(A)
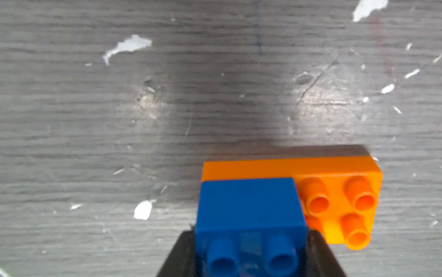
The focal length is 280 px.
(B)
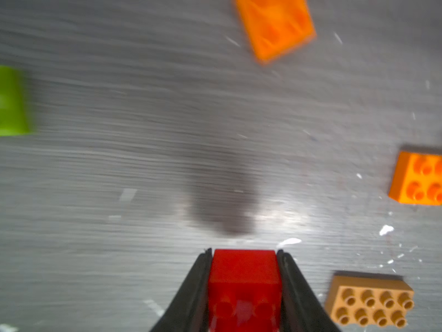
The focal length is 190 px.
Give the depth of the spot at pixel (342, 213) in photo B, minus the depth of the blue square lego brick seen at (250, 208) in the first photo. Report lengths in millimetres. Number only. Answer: 40
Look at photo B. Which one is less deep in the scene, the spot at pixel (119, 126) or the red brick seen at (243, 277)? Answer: red brick seen at (243, 277)
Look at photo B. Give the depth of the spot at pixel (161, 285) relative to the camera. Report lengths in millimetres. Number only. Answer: 135
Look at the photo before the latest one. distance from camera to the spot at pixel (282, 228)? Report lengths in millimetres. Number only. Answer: 78
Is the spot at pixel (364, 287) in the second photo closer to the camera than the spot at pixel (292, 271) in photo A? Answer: Nope
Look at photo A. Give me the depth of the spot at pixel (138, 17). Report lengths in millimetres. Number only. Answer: 75
